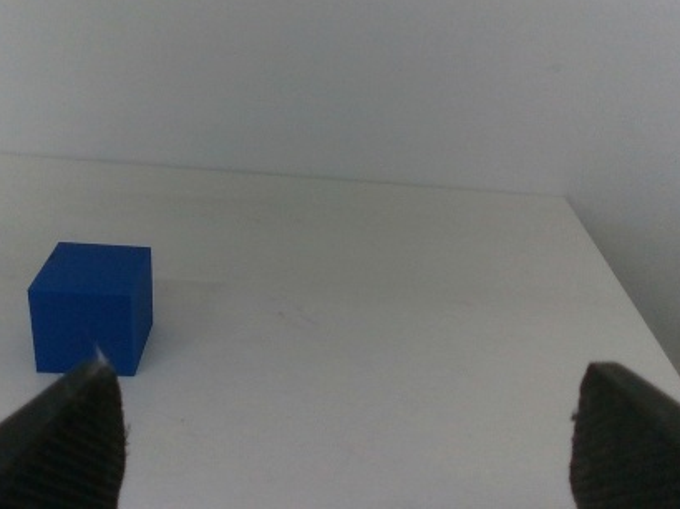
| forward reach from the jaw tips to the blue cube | 0.230 meters |
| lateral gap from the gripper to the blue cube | Left by 0.116 meters |
